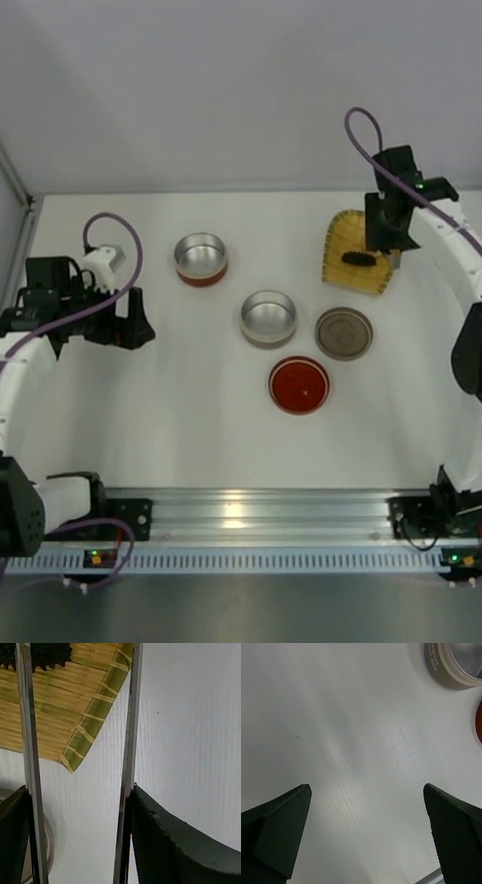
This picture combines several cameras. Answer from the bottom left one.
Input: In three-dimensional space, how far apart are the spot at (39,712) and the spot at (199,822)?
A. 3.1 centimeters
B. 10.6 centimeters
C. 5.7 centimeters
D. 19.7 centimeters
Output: D
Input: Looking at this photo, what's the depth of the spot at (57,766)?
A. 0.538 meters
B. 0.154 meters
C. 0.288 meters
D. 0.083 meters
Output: C
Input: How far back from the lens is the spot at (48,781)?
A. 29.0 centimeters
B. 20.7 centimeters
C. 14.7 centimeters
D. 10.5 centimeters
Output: A
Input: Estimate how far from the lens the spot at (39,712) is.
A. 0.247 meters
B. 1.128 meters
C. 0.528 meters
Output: A
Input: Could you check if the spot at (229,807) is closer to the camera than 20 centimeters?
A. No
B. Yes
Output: A
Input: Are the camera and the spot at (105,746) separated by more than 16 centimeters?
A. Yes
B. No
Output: A
